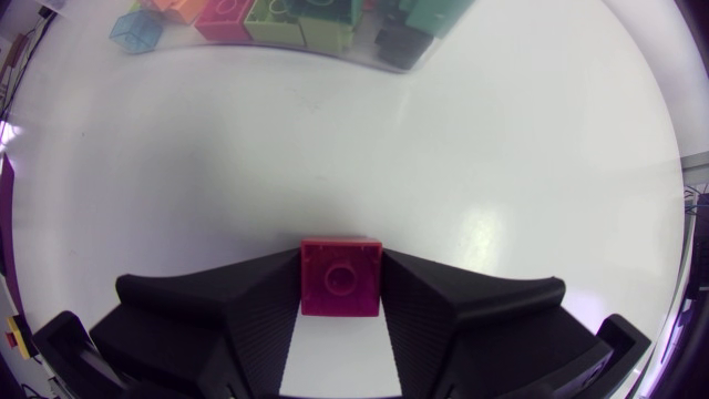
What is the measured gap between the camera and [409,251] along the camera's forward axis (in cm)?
11.7

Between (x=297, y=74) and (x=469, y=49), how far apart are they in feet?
0.355

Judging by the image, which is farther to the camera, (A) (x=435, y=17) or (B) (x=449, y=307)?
(A) (x=435, y=17)

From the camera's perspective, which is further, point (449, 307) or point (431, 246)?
point (431, 246)

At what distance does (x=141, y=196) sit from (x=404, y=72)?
0.564 feet

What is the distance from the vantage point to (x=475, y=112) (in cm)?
12.5

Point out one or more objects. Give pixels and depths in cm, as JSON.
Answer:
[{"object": "magenta square brick", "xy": [341, 278], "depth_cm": 9.0}]

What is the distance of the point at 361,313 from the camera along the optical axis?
8.9 cm

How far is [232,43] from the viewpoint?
12.2cm

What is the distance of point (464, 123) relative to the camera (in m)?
0.124

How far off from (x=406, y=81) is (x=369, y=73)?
0.020m

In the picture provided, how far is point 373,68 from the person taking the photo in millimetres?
126

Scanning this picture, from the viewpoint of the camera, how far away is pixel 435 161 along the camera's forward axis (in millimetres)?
121

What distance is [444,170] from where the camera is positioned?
0.121 meters

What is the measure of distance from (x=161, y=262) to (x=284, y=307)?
0.327 feet

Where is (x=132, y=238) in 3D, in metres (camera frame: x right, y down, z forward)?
(-0.135, 0.033, 0.115)

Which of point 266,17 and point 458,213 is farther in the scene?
point 458,213

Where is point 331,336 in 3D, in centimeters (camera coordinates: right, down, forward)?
(-0.6, 7.6, 11.2)
